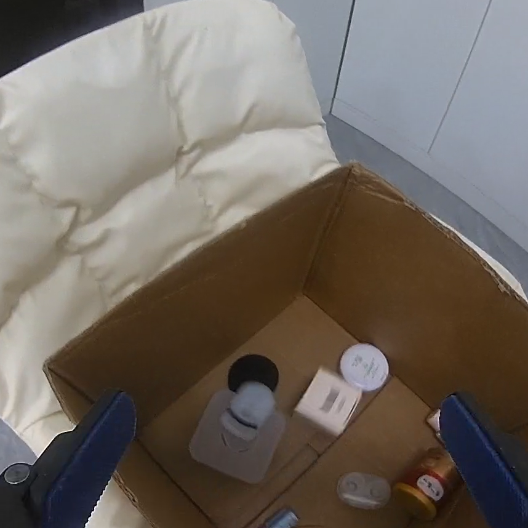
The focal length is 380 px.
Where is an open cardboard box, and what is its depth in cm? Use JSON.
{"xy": [523, 315], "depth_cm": 25.7}
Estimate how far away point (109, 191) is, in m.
0.34
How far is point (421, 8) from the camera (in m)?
0.85
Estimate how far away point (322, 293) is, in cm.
43.5
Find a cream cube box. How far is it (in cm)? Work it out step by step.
Position in the image: (329, 401)
Endpoints: (315, 425), (343, 379)
Size in pixels = √((343 − 315)² + (425 − 379)²) = 54 px
Physical size ≈ 5.4 cm
Distance from the camera = focal length × physical size / size in pixels = 380 × 5.4 / 54 = 38.0 cm
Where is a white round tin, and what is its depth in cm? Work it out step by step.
Position in the image: (364, 367)
Endpoints: (344, 351), (385, 383)
Size in pixels = √((385 − 344)² + (383 − 351)²) = 52 px
Physical size ≈ 5.9 cm
Distance from the camera = focal length × physical size / size in pixels = 380 × 5.9 / 52 = 43.1 cm
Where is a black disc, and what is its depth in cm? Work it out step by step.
Position in the image: (253, 372)
Endpoints: (227, 373), (278, 372)
Size in pixels = √((278 − 227)² + (373 − 372)²) = 51 px
Physical size ≈ 5.7 cm
Distance from the camera = focal length × physical size / size in pixels = 380 × 5.7 / 51 = 42.5 cm
